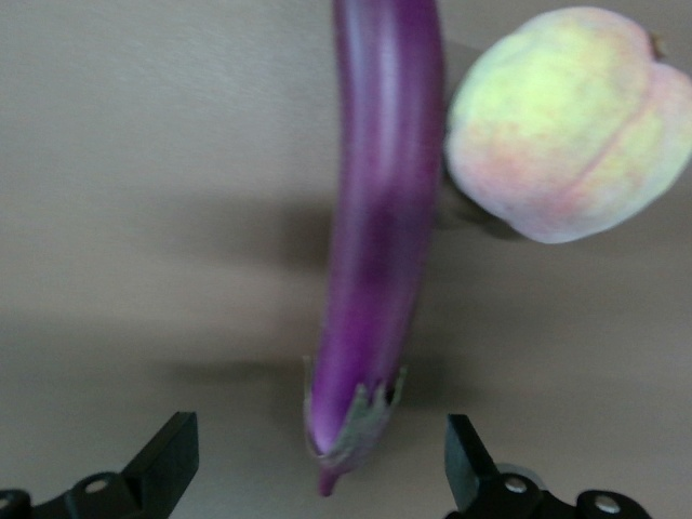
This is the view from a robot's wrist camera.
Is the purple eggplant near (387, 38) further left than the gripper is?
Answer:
nope
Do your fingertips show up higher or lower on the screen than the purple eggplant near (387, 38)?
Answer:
lower
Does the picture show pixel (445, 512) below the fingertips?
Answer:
yep
